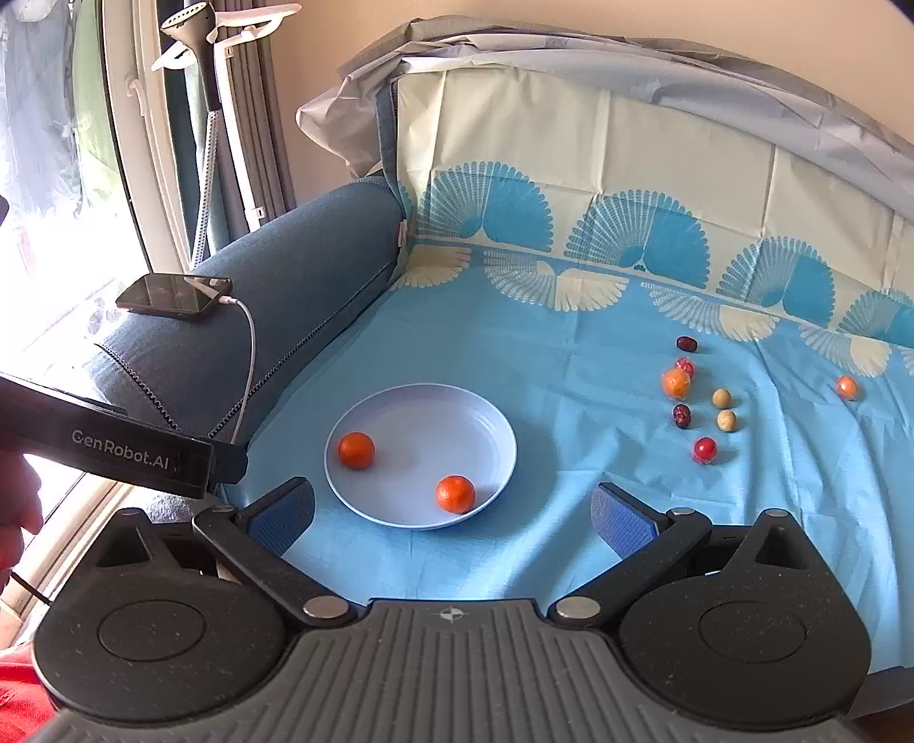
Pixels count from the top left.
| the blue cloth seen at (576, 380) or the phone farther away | the blue cloth |
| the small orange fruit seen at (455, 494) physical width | 37 mm |
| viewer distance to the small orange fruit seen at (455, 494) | 381 mm |
